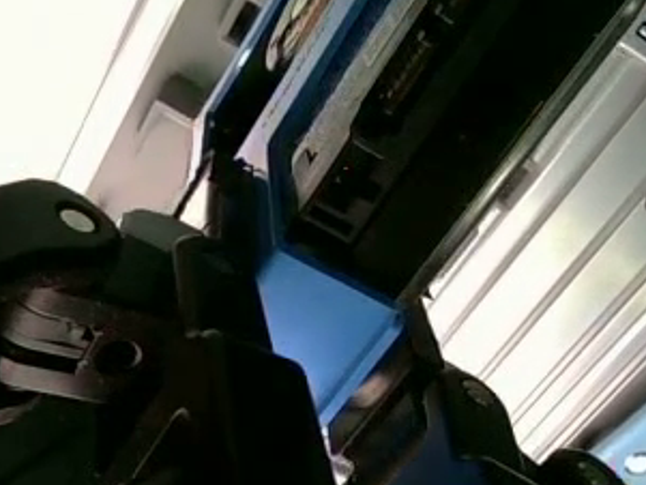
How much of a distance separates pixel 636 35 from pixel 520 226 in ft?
0.752

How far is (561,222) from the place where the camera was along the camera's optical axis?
1.698 feet

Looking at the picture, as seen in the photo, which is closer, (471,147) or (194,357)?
(194,357)

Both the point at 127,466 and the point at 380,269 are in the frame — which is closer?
the point at 127,466

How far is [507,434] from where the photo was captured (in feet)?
0.400

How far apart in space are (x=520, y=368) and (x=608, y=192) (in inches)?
4.95

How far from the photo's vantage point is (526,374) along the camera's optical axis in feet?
1.849

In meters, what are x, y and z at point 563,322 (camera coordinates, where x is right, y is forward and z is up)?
(0.150, 0.548, -0.052)

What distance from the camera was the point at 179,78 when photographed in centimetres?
45.8

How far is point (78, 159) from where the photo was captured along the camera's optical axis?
47.9 centimetres

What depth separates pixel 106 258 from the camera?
105 millimetres

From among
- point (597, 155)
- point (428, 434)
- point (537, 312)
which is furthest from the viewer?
point (537, 312)

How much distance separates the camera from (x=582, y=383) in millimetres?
569

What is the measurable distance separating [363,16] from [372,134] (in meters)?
0.027

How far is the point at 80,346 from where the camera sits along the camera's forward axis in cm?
10.4

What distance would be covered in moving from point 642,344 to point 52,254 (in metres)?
0.521

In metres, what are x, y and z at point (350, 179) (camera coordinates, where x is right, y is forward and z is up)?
(0.004, 0.131, 0.009)

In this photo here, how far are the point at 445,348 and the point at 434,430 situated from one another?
1.436 feet

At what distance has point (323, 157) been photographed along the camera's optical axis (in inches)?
5.34

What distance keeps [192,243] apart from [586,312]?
0.466 meters

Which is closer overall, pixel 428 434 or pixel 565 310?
pixel 428 434

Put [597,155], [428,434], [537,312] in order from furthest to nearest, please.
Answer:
1. [537,312]
2. [597,155]
3. [428,434]

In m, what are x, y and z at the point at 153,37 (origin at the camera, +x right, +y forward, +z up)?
(-0.090, 0.453, 0.108)
